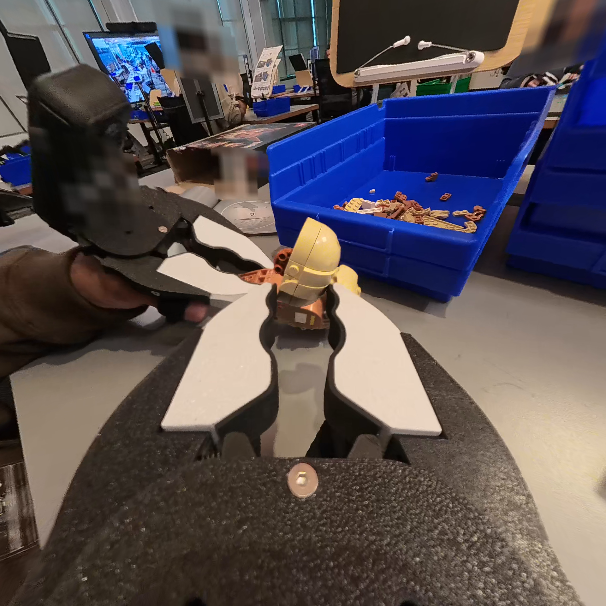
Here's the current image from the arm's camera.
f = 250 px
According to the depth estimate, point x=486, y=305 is 237 mm from the camera.
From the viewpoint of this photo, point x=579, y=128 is 176 mm away.
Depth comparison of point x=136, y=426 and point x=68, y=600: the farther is point x=136, y=426.
